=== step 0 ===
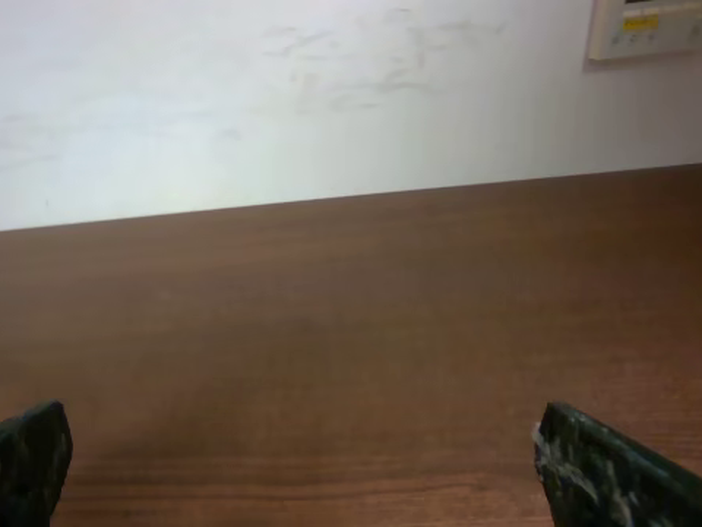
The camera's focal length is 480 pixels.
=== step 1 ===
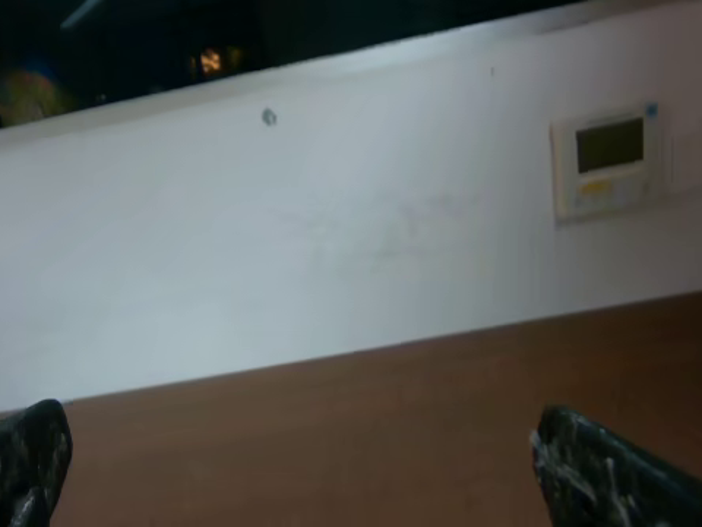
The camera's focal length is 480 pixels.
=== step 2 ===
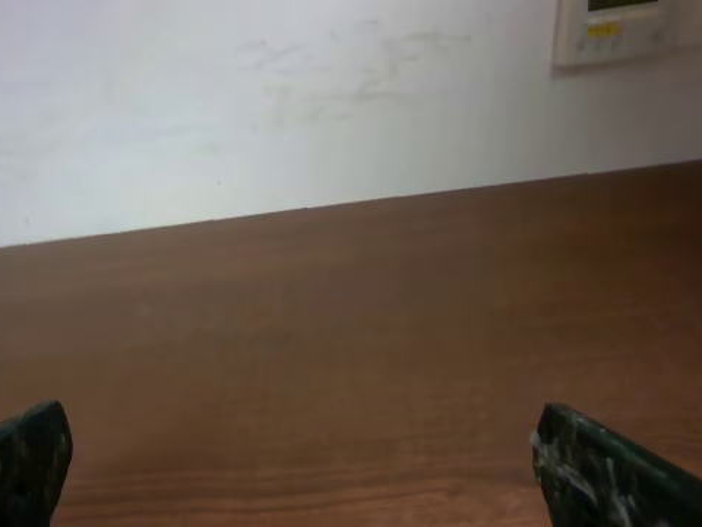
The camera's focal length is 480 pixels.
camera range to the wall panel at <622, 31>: 56.3 cm
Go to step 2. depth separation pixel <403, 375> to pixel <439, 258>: 14.2 cm
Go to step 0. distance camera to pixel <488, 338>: 37.5 cm
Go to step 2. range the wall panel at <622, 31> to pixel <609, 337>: 38.6 cm
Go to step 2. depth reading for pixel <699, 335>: 37.1 cm
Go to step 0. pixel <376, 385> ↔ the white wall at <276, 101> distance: 37.0 cm
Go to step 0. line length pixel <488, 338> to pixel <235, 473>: 20.9 cm
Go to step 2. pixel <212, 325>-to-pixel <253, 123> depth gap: 14.8 cm
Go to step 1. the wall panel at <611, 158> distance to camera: 62.6 cm
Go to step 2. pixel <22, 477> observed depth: 7.5 cm
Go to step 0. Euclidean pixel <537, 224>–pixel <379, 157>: 20.0 cm
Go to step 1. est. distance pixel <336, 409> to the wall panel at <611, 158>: 46.1 cm
